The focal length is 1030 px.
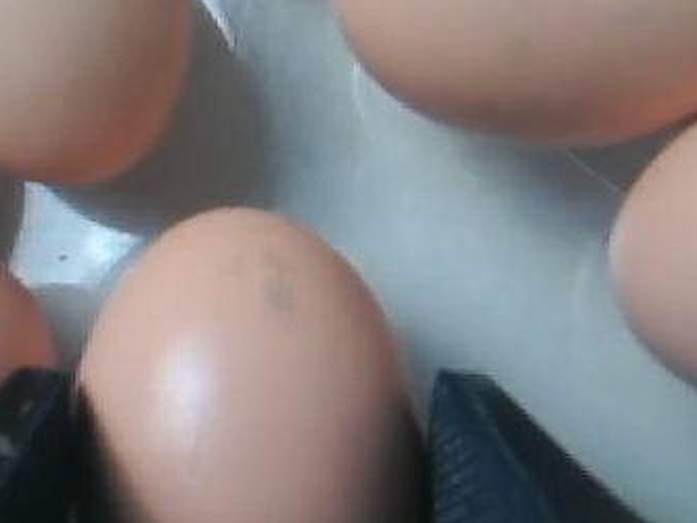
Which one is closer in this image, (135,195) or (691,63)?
(691,63)

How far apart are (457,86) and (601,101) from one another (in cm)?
1.6

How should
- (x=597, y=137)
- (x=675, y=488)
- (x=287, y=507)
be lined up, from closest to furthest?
(x=287, y=507) → (x=597, y=137) → (x=675, y=488)

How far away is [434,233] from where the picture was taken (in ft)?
0.527

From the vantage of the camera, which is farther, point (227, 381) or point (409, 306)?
point (409, 306)

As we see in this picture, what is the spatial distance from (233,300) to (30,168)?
4.0cm

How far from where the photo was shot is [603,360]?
0.157 m

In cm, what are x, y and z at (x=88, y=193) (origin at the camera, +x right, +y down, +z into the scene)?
(-4.2, -1.1, 16.5)

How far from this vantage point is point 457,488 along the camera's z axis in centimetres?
9.6

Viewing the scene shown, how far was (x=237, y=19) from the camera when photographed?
0.167 m

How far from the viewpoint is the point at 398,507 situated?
0.358 ft

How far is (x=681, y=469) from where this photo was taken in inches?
6.07

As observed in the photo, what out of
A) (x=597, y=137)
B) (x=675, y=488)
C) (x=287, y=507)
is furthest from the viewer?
(x=675, y=488)

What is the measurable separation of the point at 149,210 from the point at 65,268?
0.016 metres

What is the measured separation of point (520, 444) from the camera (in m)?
0.101

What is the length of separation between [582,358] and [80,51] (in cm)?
8.5

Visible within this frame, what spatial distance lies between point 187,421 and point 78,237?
0.233 feet

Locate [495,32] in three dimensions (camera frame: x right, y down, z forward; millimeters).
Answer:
(17, -26, 117)

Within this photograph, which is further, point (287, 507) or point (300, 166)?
point (300, 166)

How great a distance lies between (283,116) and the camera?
0.540 ft

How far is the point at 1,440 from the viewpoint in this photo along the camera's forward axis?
9.5 cm

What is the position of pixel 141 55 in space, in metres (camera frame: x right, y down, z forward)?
(-0.026, -0.026, 0.126)

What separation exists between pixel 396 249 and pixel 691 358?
0.052 meters
